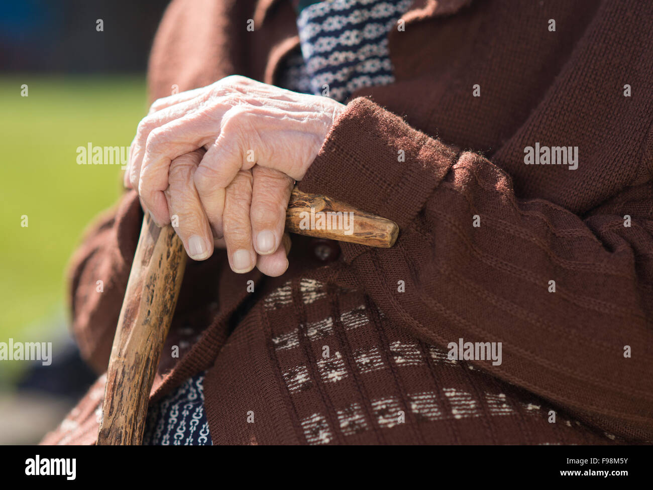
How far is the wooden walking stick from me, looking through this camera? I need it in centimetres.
61.1 centimetres.
